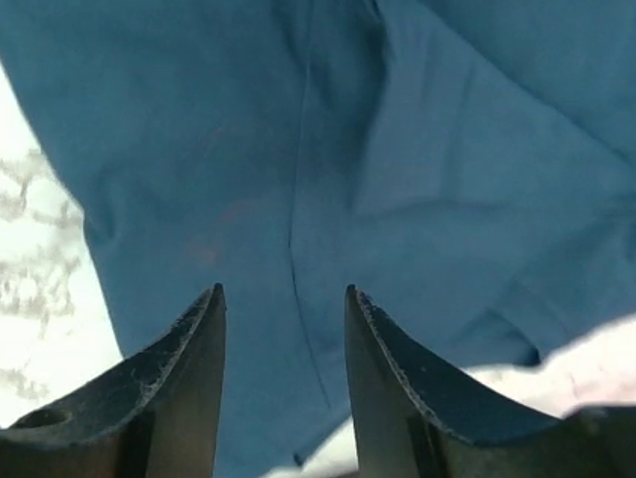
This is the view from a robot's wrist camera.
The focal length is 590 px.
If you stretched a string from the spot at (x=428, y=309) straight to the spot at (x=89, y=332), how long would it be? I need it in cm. 14.8 centimetres
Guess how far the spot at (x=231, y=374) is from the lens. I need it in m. 0.260 metres
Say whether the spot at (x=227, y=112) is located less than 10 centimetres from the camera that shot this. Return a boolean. false
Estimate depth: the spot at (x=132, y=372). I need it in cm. 9.3 centimetres
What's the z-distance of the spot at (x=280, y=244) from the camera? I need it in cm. 23.0 centimetres
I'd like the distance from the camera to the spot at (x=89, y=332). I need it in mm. 237 millimetres
